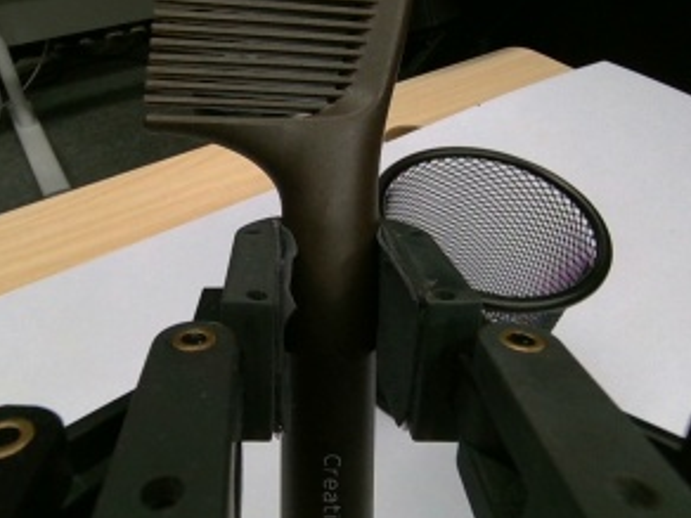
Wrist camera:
Depth-wise, which is further back, the surface at (649, 230) or the dark brown comb at (332, 192)? Answer in JSON. Answer: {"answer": "surface at (649, 230)"}
Depth-wise, which is further back, the surface at (358, 315) or the surface at (535, 159)? Answer in JSON. Answer: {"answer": "surface at (535, 159)"}
Depth-wise, which is further back, the surface at (673, 429) or the surface at (181, 183)? Answer in JSON. Answer: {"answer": "surface at (181, 183)"}
Depth-wise, which is further back, the surface at (126, 329) or the surface at (429, 422)? Answer in JSON. Answer: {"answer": "surface at (126, 329)"}
Distance, the surface at (649, 230) to the dark brown comb at (332, 192), in cm? Round it. Answer in JSON. Answer: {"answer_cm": 34}
Q: distance between the surface at (673, 429) and the surface at (429, 422), in cm? Round it. Answer in JSON. Answer: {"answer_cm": 23}
Let me check the distance from the surface at (358, 315) to the surface at (181, 183). I need it in cm. Round it. Answer in JSON. Answer: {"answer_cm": 32}
